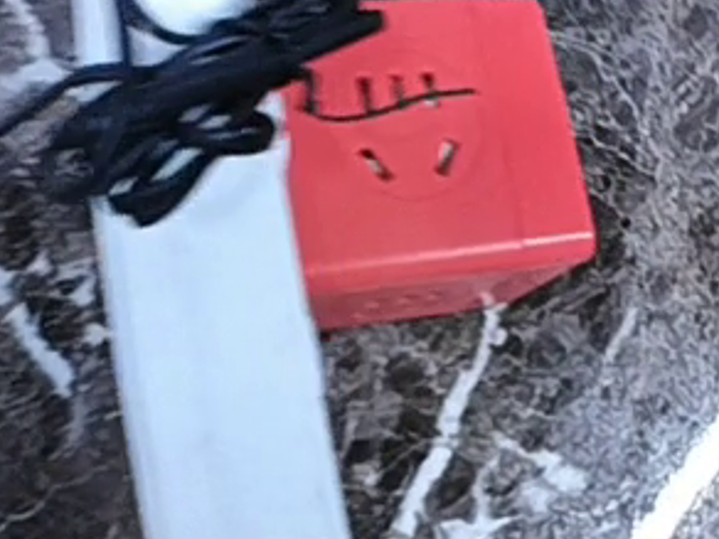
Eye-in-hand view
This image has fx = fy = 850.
Could you estimate how far pixel (427,183) is from the camera (millimetres)?
156 mm from the camera.
Which has the larger distance to the camera, pixel (102,335) or pixel (129,65)?
Pixel (102,335), by depth.
Estimate the real-world distance between pixel (102,335) and pixel (180,210). Answer in millimetres.
That's roughly 84 mm.
Say how far pixel (129,65) is from pixel (663,141). Answer in millimetres.
I get 165 mm.
Straight-line distance, pixel (427,183) to pixel (621,124) (millimetres)?
103 mm
Out of pixel (621,124) and pixel (180,210), which is closer in?
Pixel (180,210) is nearer the lens.
For this image, determine the depth of pixel (663,141). Answer in millimetres.
235 mm, roughly.
Along the viewing direction, how far away is pixel (646,333) (millimetres)?
Depth: 221 mm.
